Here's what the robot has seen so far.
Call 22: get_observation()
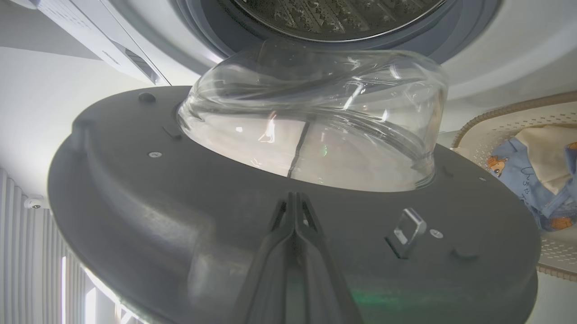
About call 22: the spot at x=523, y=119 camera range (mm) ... 327
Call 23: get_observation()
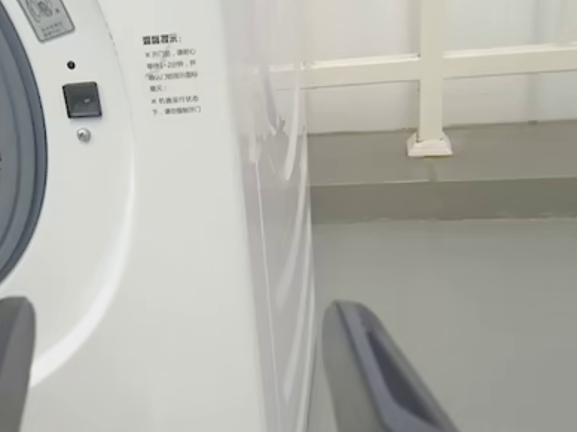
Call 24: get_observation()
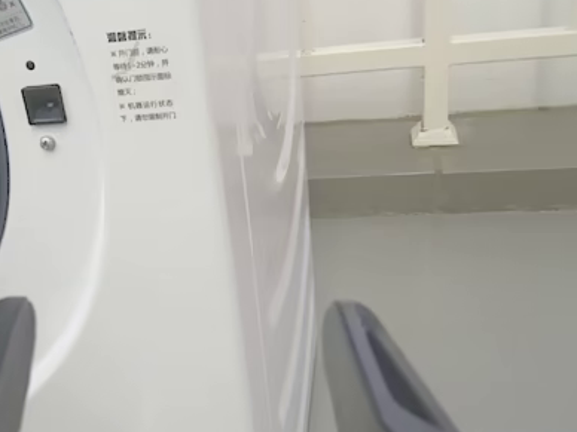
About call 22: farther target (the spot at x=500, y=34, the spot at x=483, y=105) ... spot at x=483, y=105
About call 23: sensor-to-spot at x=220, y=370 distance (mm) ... 494
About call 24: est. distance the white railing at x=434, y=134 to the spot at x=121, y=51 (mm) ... 993
